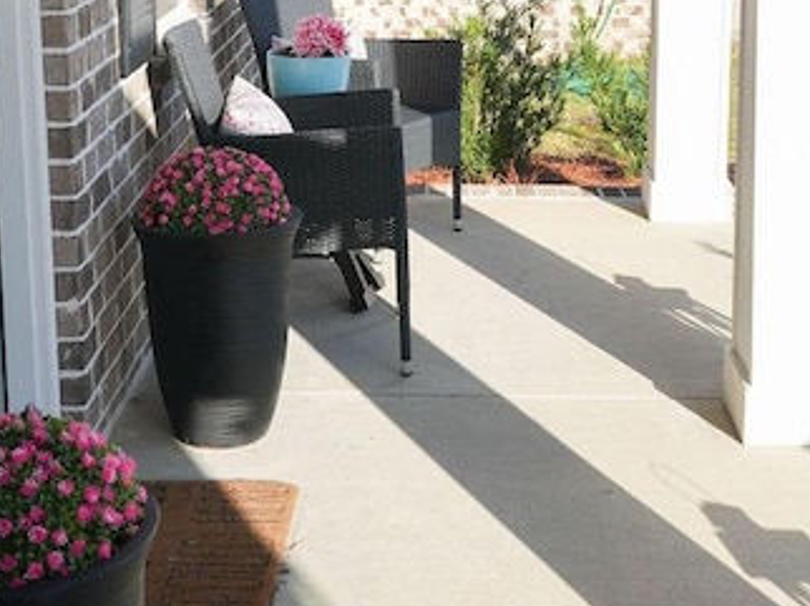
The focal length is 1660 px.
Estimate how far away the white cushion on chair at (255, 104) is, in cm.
467.6
